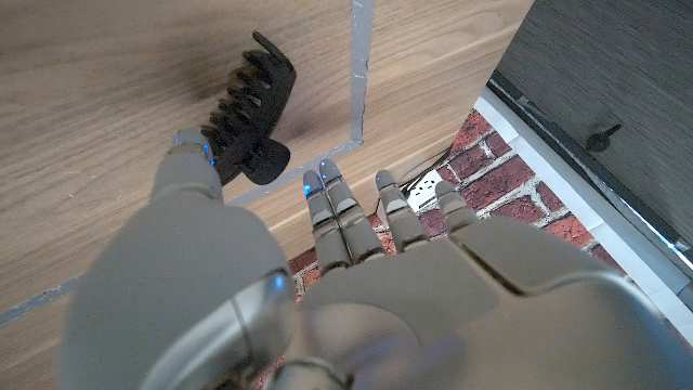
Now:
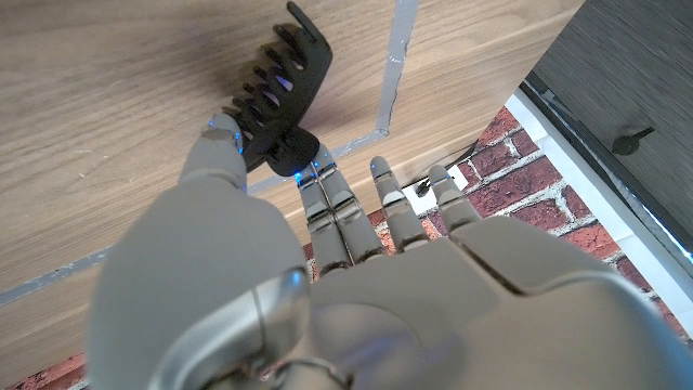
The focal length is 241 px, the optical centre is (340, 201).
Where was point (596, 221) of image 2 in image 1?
[569, 213]
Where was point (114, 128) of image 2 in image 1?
[101, 149]
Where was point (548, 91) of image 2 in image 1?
[522, 97]
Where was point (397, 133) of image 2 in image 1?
[372, 142]
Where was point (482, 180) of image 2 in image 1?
[461, 182]
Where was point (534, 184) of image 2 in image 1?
[510, 183]
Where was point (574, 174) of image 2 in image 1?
[546, 171]
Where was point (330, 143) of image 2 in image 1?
[308, 154]
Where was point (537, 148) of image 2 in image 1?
[510, 149]
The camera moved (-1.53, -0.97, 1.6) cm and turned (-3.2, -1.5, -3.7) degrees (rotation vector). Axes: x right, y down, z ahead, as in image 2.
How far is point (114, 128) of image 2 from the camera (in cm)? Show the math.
Same point in image 1: (101, 149)
Lens distortion: small
Without the rotation = (101, 149) rotated by (3.2, 1.5, 3.7) degrees = (114, 121)
Parallax in y = 121 - 128 = -7 px, too small to triangulate
Depth by eye ≈ 14.3 cm
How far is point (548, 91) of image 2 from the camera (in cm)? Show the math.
Same point in image 1: (522, 97)
Lens distortion: small, but non-square pixels can throw off triangulation
Depth by eye ≈ 139.2 cm
